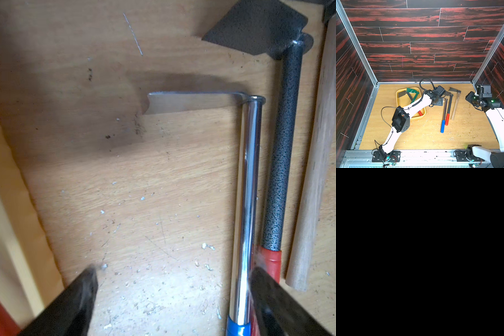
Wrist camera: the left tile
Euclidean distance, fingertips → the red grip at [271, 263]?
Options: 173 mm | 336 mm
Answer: 173 mm
